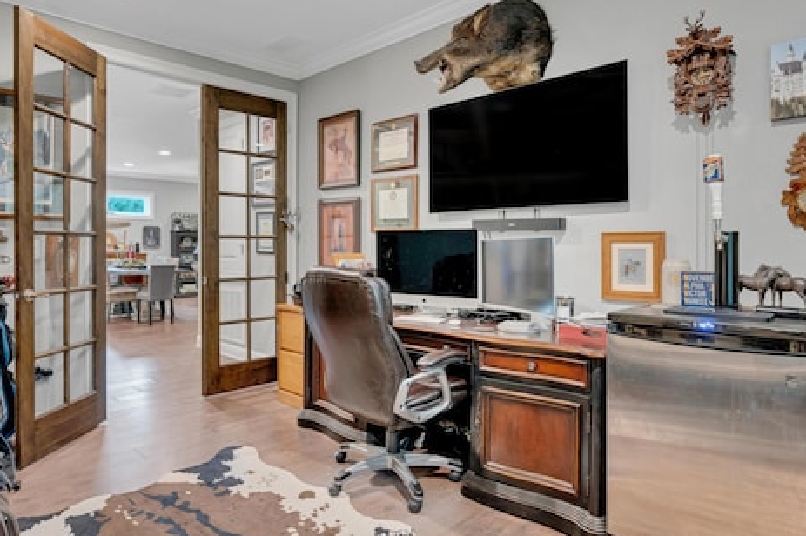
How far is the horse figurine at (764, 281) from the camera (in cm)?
201.2
